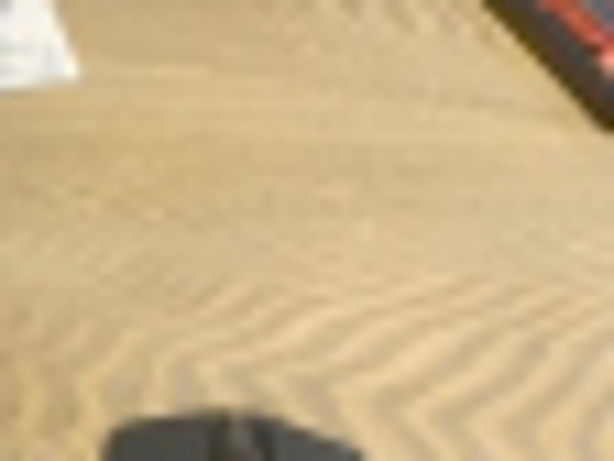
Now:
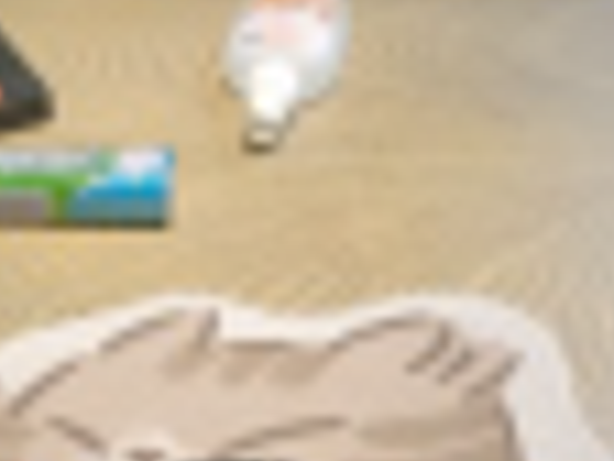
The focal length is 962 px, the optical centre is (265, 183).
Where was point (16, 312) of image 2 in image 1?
out of view
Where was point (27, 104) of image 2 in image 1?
out of view
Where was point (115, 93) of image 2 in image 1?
out of view
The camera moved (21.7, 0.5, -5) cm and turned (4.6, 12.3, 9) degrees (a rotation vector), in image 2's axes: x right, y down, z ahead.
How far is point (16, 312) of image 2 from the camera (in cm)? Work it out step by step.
In image 1: out of view, so can't triangulate
Depth by eye ≈ 33.2 cm
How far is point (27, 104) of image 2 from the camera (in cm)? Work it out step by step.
In image 1: out of view, so can't triangulate
Depth by eye ≈ 43.5 cm
